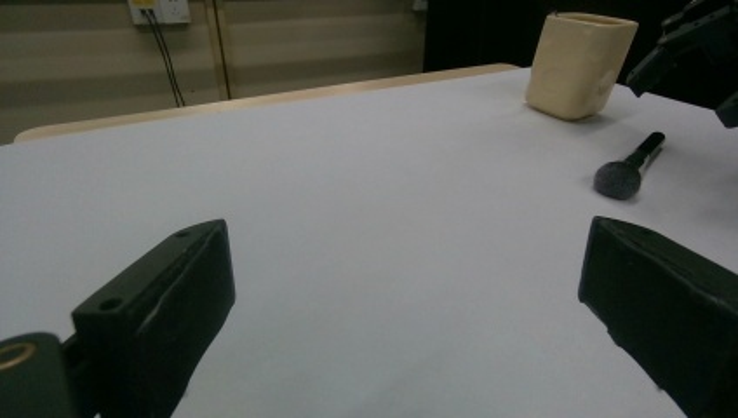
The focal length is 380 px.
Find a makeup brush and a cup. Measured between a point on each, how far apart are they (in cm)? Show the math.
Makeup brush: at (618, 178), depth ≈ 31.3 cm
Cup: at (585, 39), depth ≈ 40.9 cm
Difference across the image ≈ 16.3 cm
Depth difference = 40.9 − 31.3 = 9.6 cm
Total distance = √(difference across the image² + depth difference²) = √(16.3² + 9.6²) = 18.9 cm
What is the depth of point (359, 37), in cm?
170.3
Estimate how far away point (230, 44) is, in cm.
141.2
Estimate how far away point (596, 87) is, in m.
0.439
